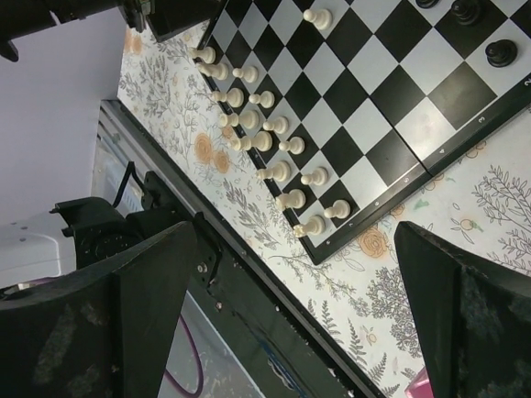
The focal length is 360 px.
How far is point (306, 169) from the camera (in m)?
0.326
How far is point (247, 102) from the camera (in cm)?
36.7
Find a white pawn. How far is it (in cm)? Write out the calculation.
Position in the image: (321, 18)
Edge pixels: (304, 19), (331, 19)
Size in the image = 331 - 304 = 27 px
Actual size: about 2.2 cm
Depth = focal length * actual size / size in the image = 360 * 2.2 / 27 = 29.3 cm
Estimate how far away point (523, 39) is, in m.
0.204
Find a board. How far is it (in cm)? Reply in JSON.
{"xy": [388, 93], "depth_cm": 26.3}
